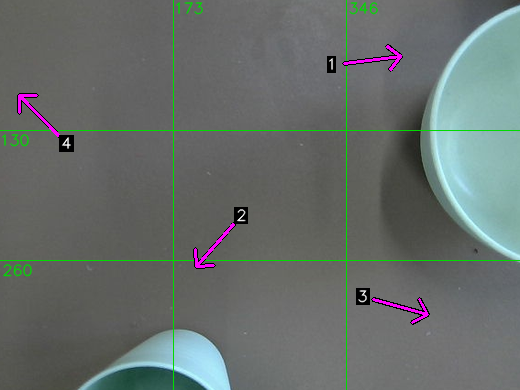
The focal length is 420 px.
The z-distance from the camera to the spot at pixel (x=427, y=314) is two hundred fifty-nine millimetres.
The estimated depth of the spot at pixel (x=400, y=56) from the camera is two hundred sixty-three millimetres.
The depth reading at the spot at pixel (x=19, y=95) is two hundred fifty-seven millimetres.
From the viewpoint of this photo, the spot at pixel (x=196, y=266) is two hundred fifty-seven millimetres away.
